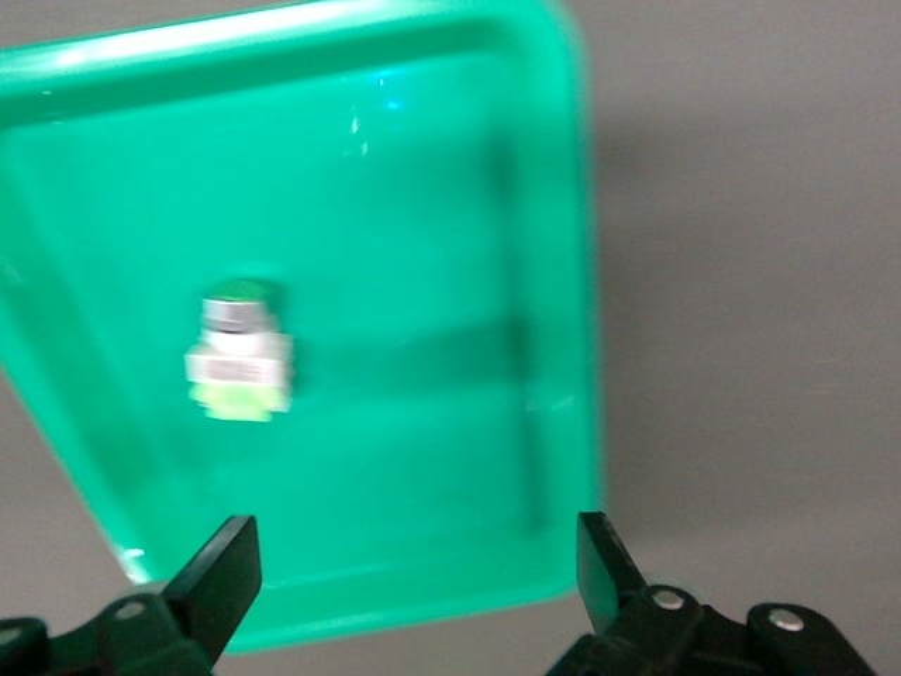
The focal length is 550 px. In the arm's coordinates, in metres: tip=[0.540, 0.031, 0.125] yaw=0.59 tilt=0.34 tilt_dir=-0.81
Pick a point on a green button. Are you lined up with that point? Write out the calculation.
Green button: at (240, 365)
Going straight down, the gripper lands at: (418, 354)
Gap right in the image ≈ -0.084 m
Gap up in the image ≈ 0.011 m, ignoring height (the point only appears below the landing spot because of the viewpoint)
Image right, in the arm's axes = (cos(yaw), sin(yaw)) = (cos(0.59), sin(0.59)) = (0.831, 0.556)
Image up, in the arm's axes = (-sin(yaw), cos(yaw)) = (-0.556, 0.831)
Move = gap right × image right + gap up × image up = -0.084 × (0.831, 0.556) + 0.011 × (-0.556, 0.831) = (-0.076, -0.038) m
New position = tip + move = (0.540, 0.031) + (-0.076, -0.038) = (0.464, -0.007) m
Length of the move = √((-0.076)² + (-0.038)²) = 0.085 m
Lined up (within 0.02 m)? 0.085 ≥ 0.02, so no
